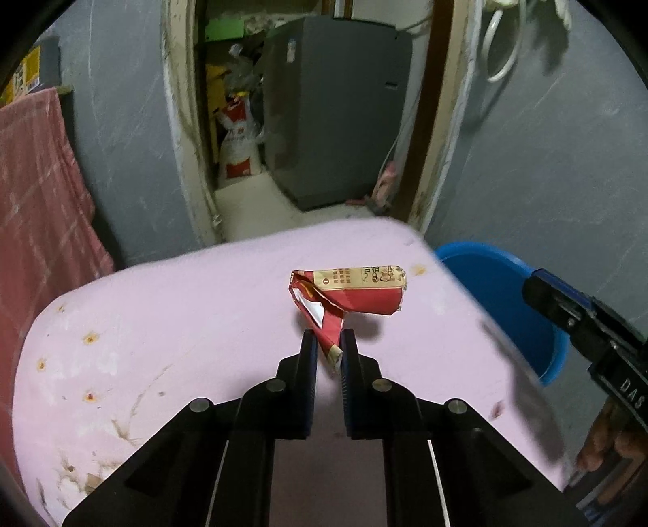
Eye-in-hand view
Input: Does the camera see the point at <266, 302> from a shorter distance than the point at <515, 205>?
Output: yes
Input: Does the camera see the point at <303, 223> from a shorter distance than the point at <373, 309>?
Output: no
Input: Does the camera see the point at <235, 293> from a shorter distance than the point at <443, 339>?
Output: no
